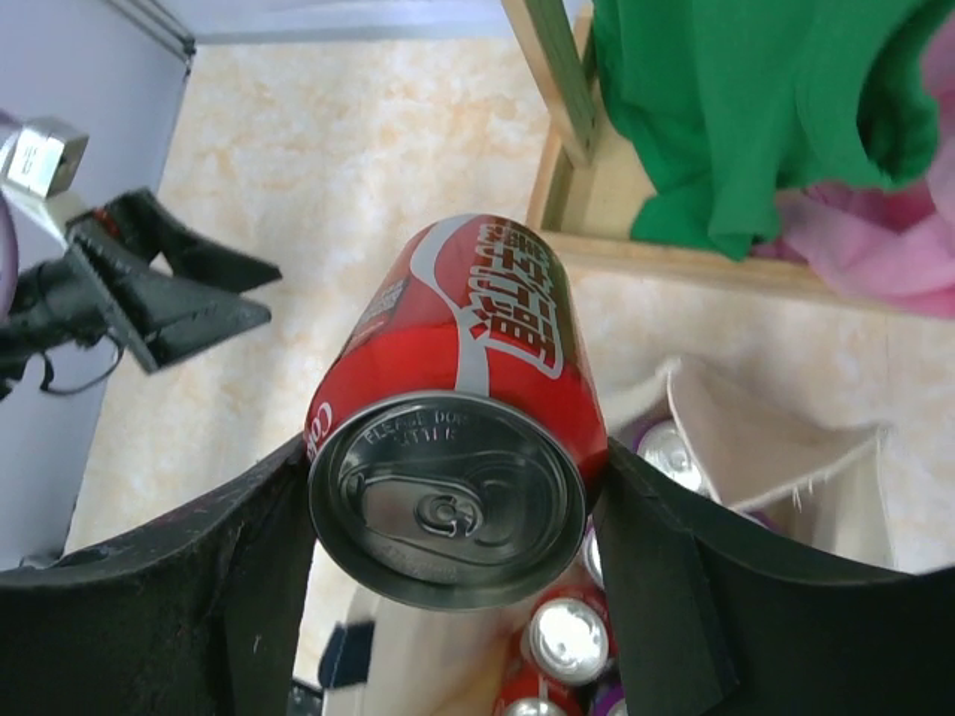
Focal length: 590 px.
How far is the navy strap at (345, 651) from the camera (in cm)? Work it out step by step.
Real size: about 3.4 cm
Opposite edges: (341, 687), (349, 625)
Apparent size = sqrt((349 - 341)^2 + (687 - 625)^2) = 63 px
Depth = focal length * real size / apparent size = 590 * 3.4 / 63 = 31.8 cm
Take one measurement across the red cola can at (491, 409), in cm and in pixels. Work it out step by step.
Real size: about 6.1 cm
Opposite edges: (306, 422), (597, 403)
Apparent size = sqrt((597 - 306)^2 + (422 - 403)^2) = 292 px
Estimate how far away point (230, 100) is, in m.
0.74
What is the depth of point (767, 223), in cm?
36.1
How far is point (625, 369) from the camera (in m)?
0.53
